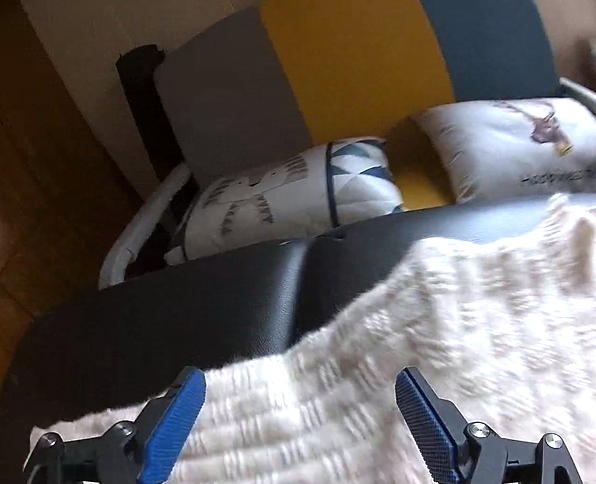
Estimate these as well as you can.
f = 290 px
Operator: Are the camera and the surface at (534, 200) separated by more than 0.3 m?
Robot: no
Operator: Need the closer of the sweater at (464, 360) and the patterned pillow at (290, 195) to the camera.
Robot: The sweater is the nearer one.
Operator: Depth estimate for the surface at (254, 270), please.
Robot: The depth is 0.267 m.
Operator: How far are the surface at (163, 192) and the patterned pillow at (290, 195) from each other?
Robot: The distance is about 0.399 m.
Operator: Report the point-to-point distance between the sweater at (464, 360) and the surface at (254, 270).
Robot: approx 0.197 m
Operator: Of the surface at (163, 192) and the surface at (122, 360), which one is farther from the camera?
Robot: That's the surface at (163, 192).
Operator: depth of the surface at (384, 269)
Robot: About 0.203 m from the camera.
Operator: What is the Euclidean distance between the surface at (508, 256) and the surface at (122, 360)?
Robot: Straight line: 0.350 m.
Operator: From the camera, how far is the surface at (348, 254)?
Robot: It's 0.230 m away.
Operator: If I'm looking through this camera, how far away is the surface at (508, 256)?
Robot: Estimated at 0.141 m.
